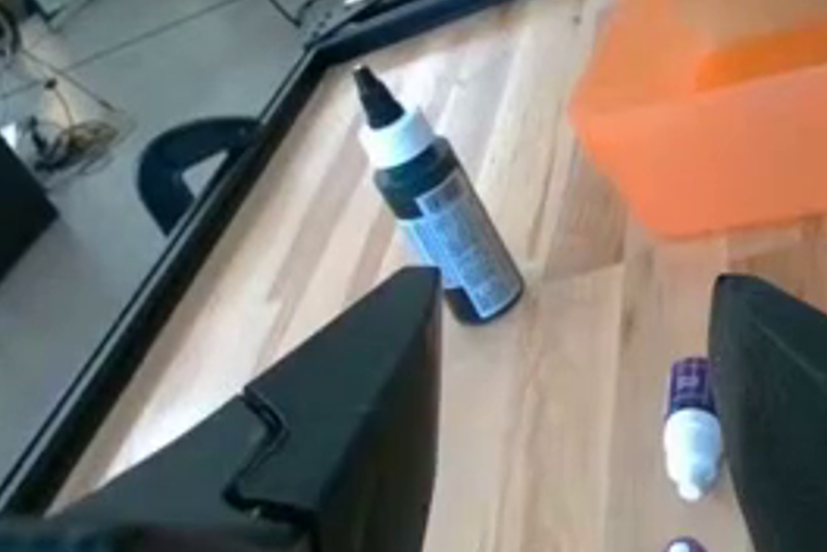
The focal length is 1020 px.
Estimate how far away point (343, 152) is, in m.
0.667
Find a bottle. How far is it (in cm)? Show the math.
Location: (421, 180)
Endpoints: (391, 212), (462, 172)
Size in the image = sqrt((462 - 391)**2 + (212 - 172)**2) = 81 px
Real size ~ 3.3 cm
Depth = focal length * real size / size in the image = 1020 * 3.3 / 81 = 41.6 cm
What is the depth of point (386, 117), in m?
0.410
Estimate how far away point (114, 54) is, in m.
5.123
